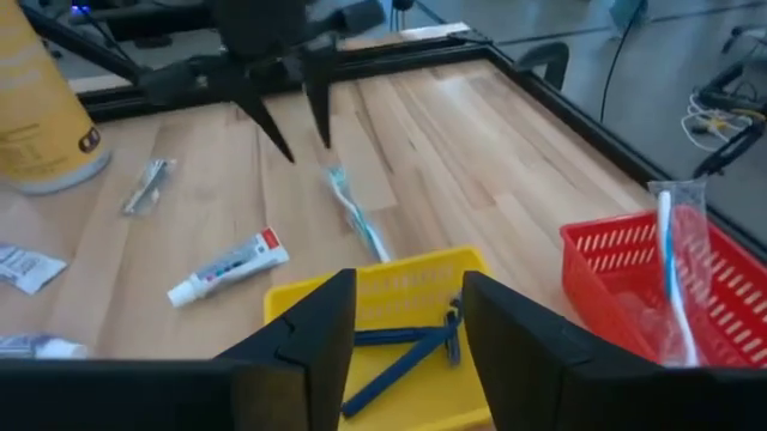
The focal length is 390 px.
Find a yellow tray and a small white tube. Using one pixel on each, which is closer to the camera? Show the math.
Yellow tray: pixel (433, 401), depth ≈ 25.7 cm
Small white tube: pixel (259, 255), depth ≈ 34.6 cm
Comparison: 25.7 < 34.6
Answer: yellow tray
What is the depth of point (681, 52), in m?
2.638
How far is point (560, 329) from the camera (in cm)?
7.0
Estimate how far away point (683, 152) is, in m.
1.834
